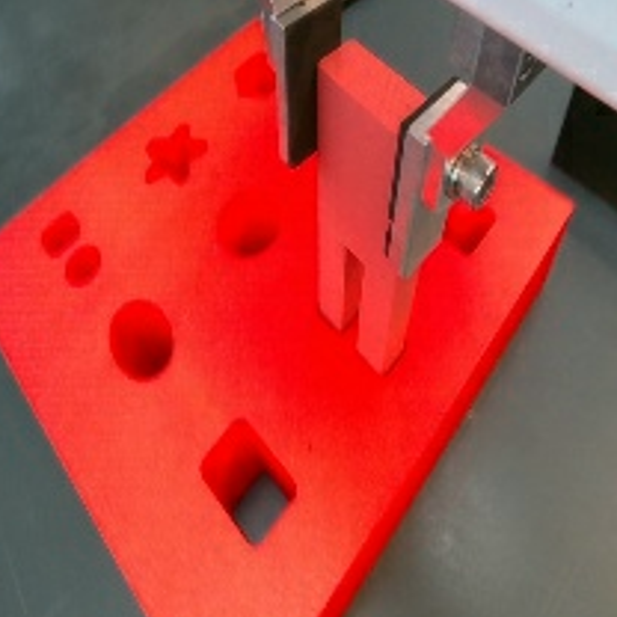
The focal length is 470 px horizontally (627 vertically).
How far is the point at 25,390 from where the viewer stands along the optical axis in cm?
21.6

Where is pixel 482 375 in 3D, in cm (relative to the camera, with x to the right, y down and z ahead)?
(8.4, 2.4, 22.2)

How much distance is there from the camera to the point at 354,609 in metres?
0.208

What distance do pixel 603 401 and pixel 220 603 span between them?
0.651 ft

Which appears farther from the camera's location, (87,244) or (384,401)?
(87,244)

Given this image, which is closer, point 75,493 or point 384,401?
point 384,401

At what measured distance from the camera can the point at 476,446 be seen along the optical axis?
232mm

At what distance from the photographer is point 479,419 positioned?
23.7 centimetres

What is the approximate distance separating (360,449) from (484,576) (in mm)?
78

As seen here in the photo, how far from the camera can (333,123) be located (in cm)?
13.8

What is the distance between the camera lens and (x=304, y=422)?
0.636ft

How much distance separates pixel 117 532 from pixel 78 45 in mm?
260

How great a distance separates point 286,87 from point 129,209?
0.156 m

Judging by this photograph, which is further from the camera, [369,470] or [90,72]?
[90,72]

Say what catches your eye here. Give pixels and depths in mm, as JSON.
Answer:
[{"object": "board", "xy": [164, 437], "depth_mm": 198}]

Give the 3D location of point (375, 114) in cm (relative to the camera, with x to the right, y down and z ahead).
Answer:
(1.8, -4.0, 12.4)

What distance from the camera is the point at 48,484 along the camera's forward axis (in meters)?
0.250

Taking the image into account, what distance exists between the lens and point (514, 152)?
1.023 ft
